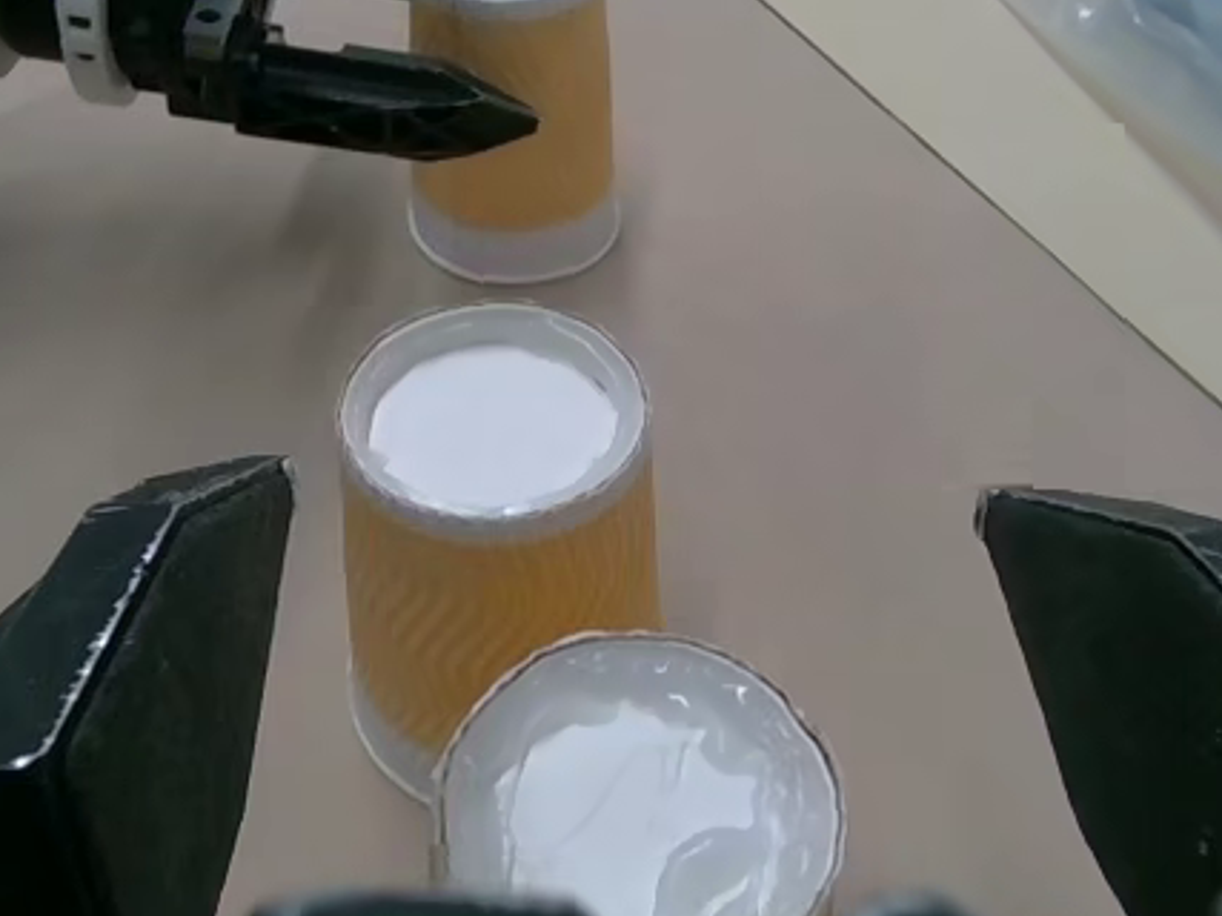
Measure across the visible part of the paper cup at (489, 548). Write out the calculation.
True size: about 5.5 cm
Opposite edges: (344, 557), (652, 539)
Size in the image = sqrt((652 - 344)^2 + (557 - 539)^2) = 309 px
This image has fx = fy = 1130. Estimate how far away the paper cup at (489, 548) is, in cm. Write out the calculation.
Depth = focal length * true size / size in the image = 1130 * 5.5 / 309 = 20.1 cm
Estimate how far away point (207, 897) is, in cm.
7.7
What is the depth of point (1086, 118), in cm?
41.7
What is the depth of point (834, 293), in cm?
35.2
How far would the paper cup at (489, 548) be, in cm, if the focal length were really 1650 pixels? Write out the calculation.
Depth = focal length * true size / size in the image = 1650 * 5.5 / 309 = 29.4 cm
